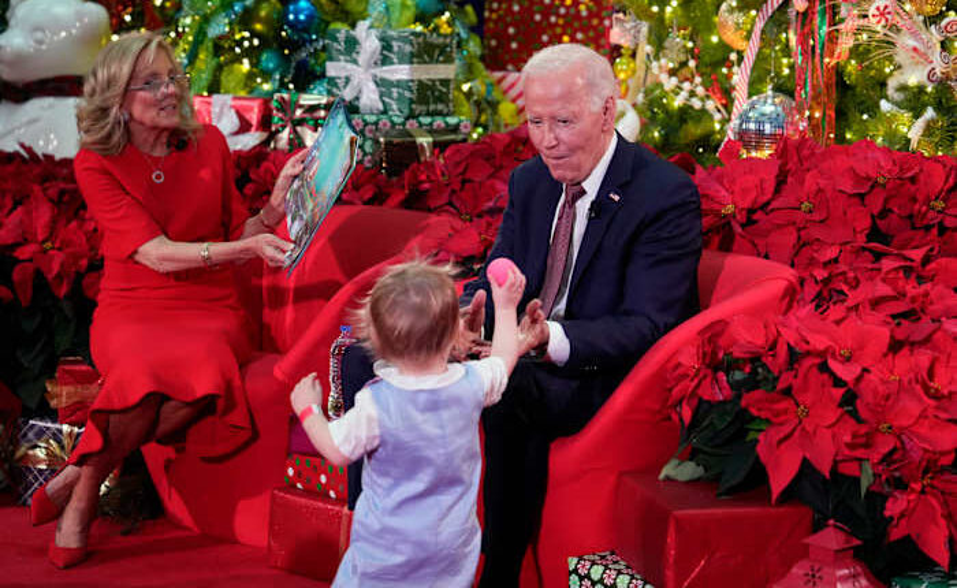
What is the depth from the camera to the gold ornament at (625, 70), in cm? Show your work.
Edges: (623, 54), (623, 83)
True size parallel to the image plane ≈ 17.9 cm
Apparent size = 83 - 54 = 29 px
Focal length ≈ 1030 px
Depth = focal length · true size / apparent size = 1030 · 17.9 / 29 = 635.8 cm
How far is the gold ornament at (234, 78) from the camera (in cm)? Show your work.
Edges: (234, 62), (234, 95)
True size parallel to the image plane ≈ 19.9 cm
Apparent size = 95 - 62 = 33 px
Depth = focal length · true size / apparent size = 1030 · 19.9 / 33 = 621.1 cm
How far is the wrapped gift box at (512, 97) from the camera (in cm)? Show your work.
Edges: (500, 71), (520, 123)
True size parallel to the image plane ≈ 39.3 cm
Apparent size = √((520 - 500)² + (123 - 71)²) = 56 px
Depth = focal length · true size / apparent size = 1030 · 39.3 / 56 = 722.8 cm
